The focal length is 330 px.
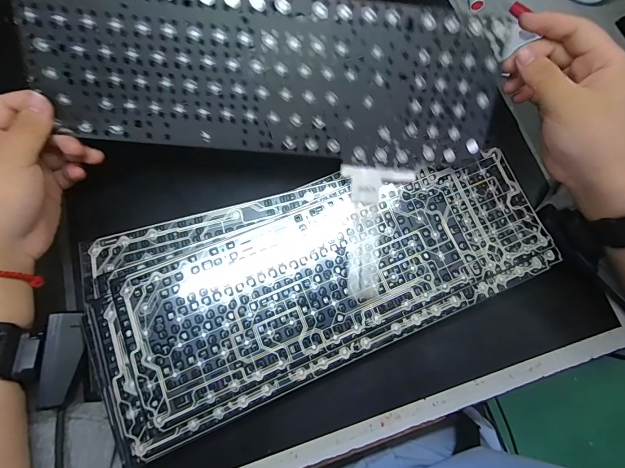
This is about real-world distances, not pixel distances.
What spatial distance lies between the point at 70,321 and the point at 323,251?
20.8 centimetres

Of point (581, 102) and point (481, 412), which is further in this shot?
point (481, 412)

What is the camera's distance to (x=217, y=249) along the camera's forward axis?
28.8cm

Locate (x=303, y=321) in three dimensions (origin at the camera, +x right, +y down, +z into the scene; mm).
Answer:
(-6, 71, 276)

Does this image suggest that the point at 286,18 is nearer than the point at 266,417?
Yes

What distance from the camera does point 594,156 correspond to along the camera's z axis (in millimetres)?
237

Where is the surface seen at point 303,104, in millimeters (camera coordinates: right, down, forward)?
(-6, -108, 272)

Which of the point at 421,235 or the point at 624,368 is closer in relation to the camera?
the point at 421,235

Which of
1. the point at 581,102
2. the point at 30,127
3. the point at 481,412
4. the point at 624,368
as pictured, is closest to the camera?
the point at 581,102

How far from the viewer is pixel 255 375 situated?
26.6 centimetres

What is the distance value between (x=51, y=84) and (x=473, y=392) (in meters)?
0.432

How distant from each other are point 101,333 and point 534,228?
38.1cm

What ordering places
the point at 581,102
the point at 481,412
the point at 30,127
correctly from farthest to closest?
1. the point at 481,412
2. the point at 30,127
3. the point at 581,102

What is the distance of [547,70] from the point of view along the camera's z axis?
0.236 metres

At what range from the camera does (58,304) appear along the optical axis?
0.985 feet

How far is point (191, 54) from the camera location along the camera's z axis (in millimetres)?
260

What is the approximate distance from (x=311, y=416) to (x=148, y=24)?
335 mm

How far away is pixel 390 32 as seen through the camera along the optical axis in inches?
9.89

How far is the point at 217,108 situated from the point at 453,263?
0.242 m

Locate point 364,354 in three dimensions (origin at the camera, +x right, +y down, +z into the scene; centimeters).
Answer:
(4.4, 9.8, 27.2)

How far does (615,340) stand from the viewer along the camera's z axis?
0.309m

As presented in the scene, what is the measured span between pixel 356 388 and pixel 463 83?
27.1 centimetres

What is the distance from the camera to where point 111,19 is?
251mm
